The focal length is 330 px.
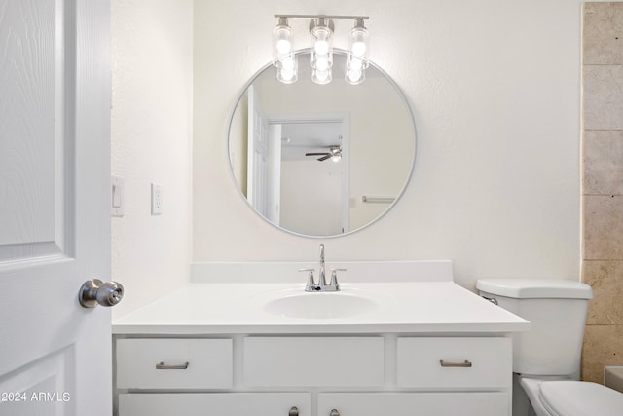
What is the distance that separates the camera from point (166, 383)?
3.02ft

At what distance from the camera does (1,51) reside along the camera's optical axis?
493mm

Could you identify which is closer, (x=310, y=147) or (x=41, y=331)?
(x=41, y=331)

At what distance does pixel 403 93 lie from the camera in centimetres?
150

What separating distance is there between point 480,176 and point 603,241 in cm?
59

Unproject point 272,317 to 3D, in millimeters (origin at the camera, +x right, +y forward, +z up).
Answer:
(-118, 997, -326)

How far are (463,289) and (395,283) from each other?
27 cm

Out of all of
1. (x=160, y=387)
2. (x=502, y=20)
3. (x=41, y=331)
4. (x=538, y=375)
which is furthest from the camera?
(x=502, y=20)

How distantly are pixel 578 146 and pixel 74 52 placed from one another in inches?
72.8

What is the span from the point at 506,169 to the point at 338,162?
0.75 m

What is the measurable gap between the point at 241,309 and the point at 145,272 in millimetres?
344

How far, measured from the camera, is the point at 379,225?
1.50 m

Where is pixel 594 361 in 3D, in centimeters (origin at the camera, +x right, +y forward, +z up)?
(123, 145, -67)

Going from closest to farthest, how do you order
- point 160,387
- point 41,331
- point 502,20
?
point 41,331, point 160,387, point 502,20

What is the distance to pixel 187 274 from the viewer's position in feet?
4.73

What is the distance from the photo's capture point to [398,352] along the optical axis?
0.95 metres

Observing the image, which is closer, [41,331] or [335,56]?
[41,331]

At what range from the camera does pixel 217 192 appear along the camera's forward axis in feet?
4.95

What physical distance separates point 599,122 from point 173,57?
5.99ft

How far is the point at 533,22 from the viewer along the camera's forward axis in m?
1.49

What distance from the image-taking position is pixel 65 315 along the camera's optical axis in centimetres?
60

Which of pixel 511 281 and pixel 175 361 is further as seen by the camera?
pixel 511 281

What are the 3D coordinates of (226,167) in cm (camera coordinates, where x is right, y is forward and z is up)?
(-39, 151, 19)
